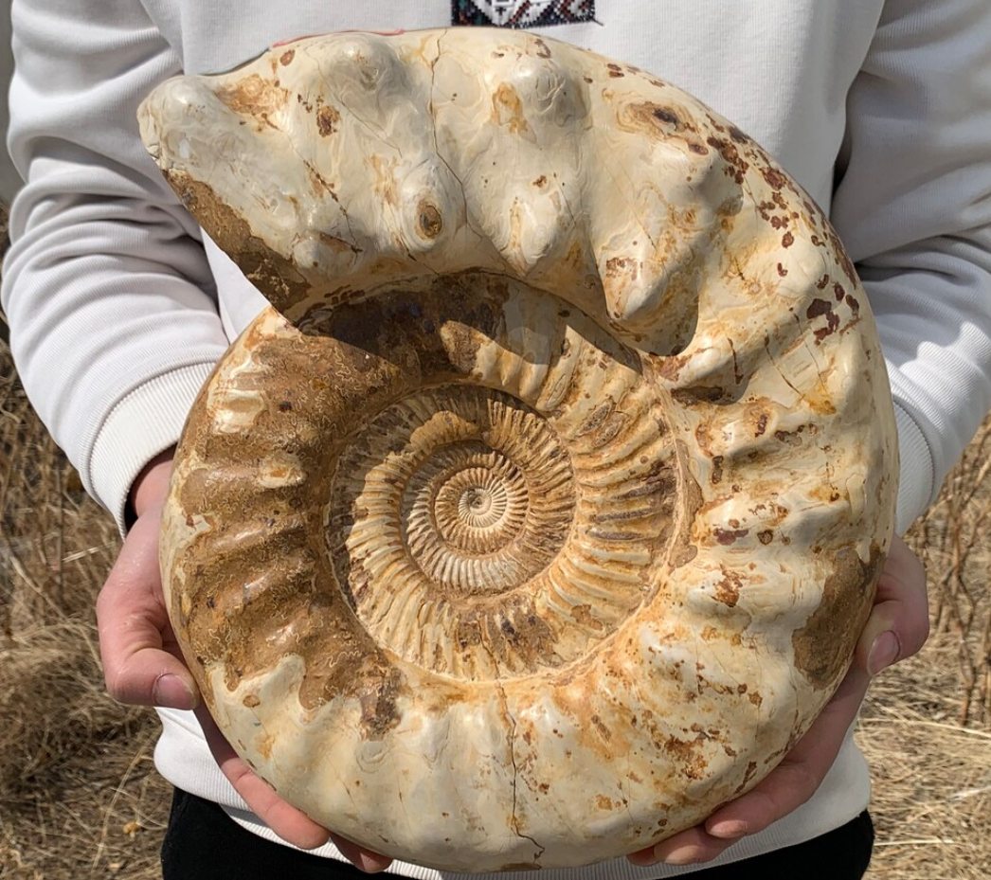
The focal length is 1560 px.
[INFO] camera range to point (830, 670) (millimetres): 674
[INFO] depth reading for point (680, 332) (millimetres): 650
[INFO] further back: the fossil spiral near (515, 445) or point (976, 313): point (976, 313)
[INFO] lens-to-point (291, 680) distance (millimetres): 677
